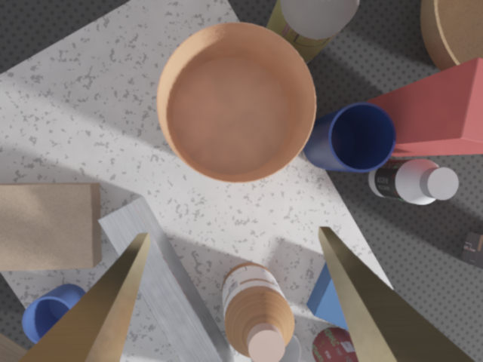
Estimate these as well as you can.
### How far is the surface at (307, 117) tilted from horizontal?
88 degrees

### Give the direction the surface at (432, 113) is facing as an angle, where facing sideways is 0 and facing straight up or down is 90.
0 degrees

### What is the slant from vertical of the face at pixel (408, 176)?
26 degrees

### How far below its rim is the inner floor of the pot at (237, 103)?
8.9 cm

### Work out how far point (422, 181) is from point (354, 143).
10.1 cm

